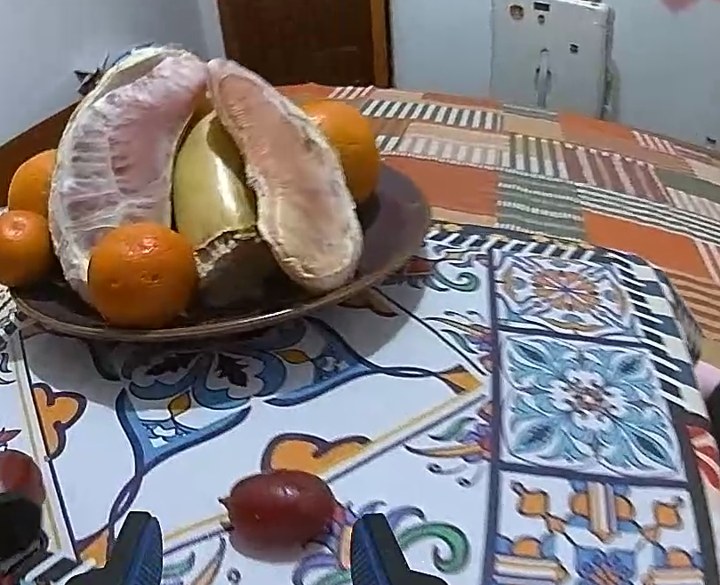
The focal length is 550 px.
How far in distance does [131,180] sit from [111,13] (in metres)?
2.196

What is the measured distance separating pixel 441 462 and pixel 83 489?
0.110 metres

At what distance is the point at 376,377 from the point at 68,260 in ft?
0.407

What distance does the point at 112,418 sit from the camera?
169mm

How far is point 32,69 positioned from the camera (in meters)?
1.509

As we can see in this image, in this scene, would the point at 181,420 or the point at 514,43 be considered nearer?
the point at 181,420

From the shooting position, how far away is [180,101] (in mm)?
207

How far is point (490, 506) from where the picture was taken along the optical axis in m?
0.145

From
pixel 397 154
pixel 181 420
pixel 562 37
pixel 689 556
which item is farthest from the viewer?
pixel 562 37

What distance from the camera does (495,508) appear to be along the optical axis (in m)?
0.145

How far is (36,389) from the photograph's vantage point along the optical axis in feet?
0.595

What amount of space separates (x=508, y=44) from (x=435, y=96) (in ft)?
1.746

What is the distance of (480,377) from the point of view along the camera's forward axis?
19.0 cm

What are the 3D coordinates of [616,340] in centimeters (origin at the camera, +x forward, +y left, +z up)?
(21.0, -10.7, -1.5)

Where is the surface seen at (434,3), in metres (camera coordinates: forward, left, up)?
(1.841, -0.318, 1.081)

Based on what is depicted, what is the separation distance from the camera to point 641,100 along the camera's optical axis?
179.3 cm

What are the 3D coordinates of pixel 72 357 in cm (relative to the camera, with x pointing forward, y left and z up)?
(19.8, 11.4, -2.3)

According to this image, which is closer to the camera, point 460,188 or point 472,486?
point 472,486

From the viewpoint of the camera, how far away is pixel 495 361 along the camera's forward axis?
19.8cm

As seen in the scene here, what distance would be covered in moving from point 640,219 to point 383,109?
582mm

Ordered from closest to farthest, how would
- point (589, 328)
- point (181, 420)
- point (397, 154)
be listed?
point (181, 420)
point (589, 328)
point (397, 154)

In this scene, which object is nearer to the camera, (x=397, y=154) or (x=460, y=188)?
(x=460, y=188)

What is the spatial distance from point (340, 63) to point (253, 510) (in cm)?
274.9
